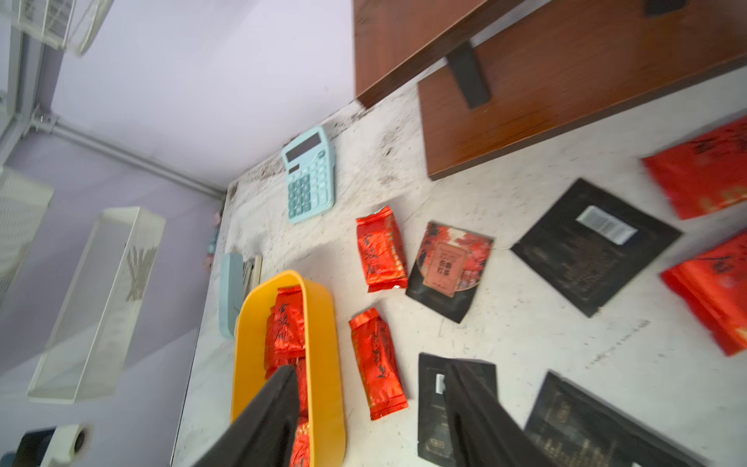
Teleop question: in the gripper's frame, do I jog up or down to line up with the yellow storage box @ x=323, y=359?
down
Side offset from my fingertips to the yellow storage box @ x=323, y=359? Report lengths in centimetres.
left: 5.8cm
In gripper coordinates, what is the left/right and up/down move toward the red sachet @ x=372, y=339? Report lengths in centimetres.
right: 0.2cm; down: 16.9cm
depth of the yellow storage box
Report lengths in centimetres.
approx. 32.1cm
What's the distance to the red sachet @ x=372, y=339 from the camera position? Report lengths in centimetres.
approx. 32.0cm
